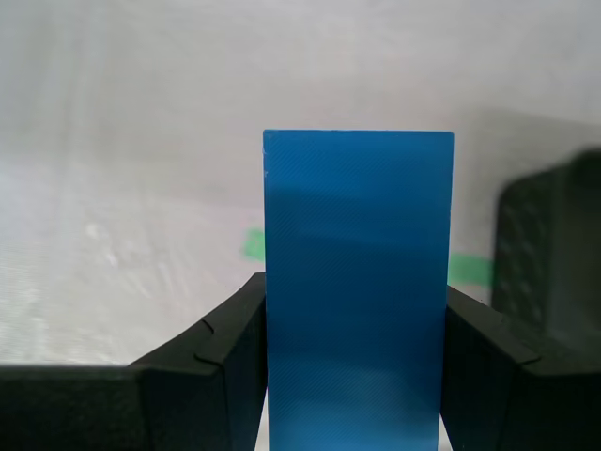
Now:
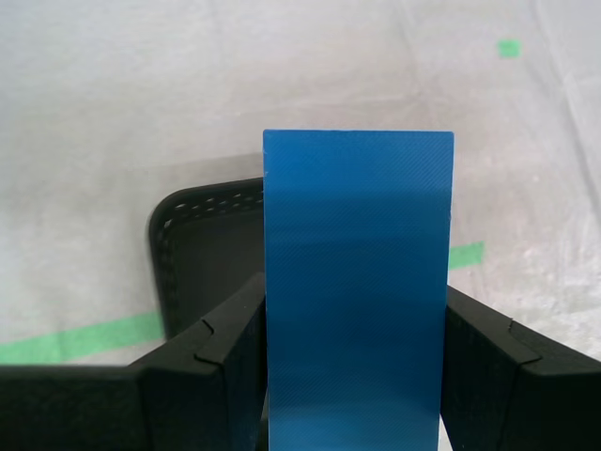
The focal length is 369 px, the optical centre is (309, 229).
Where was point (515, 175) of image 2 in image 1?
out of view
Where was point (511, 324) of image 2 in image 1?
on the gripper
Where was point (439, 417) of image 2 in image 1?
on the gripper
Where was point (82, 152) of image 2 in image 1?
[447, 77]
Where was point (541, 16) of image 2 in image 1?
out of view
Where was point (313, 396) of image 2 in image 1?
moved
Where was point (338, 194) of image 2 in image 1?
moved
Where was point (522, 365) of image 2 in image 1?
on the gripper
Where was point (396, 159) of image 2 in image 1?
moved
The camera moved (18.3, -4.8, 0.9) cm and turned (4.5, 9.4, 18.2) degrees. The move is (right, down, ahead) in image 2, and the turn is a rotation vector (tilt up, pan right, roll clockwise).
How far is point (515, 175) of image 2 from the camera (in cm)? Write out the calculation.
In image 1: out of view, so can't triangulate
Depth ≈ 36.8 cm
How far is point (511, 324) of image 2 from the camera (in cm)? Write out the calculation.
In image 1: it moves with the camera, so can't triangulate
Depth ≈ 7.1 cm
